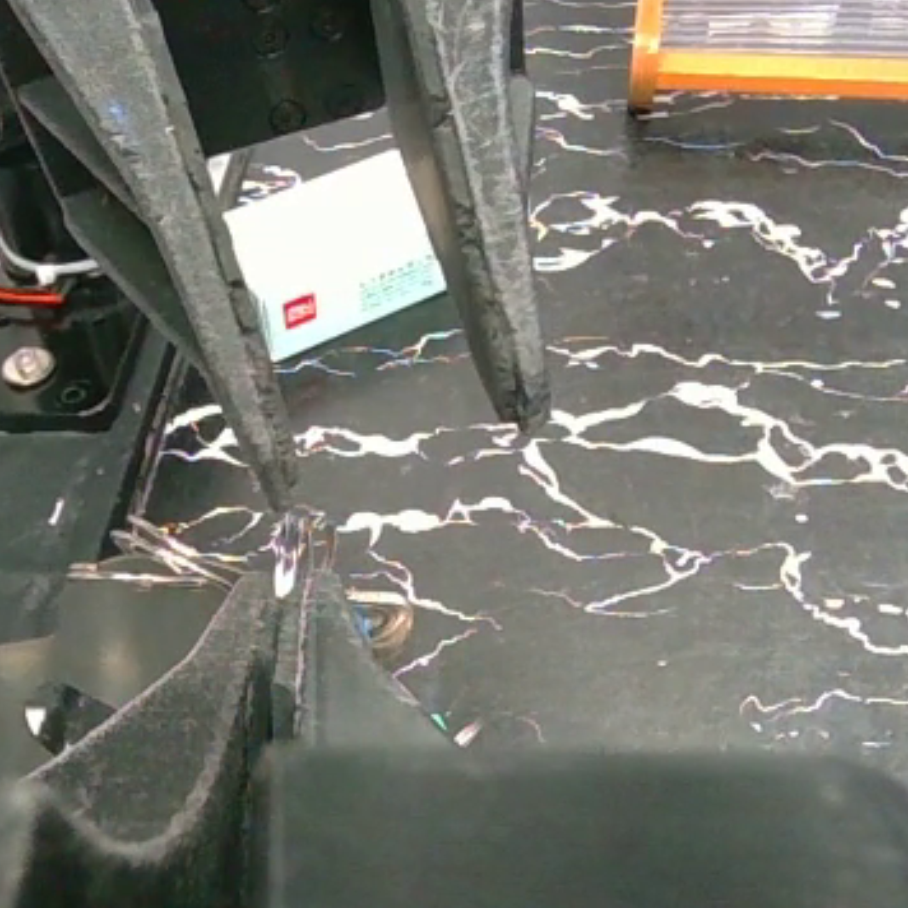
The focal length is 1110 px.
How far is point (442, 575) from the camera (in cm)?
33.5
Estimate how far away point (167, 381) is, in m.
0.406
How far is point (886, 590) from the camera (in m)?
0.316
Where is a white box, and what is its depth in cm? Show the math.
Position in the image: (337, 261)
Opposite edges: (307, 181), (361, 324)
Apparent size = √((361 − 307)² + (324 − 181)²) = 153 px
Actual size ≈ 5.6 cm
Depth = focal length × actual size ÷ apparent size = 1110 × 5.6 ÷ 153 = 40.6 cm
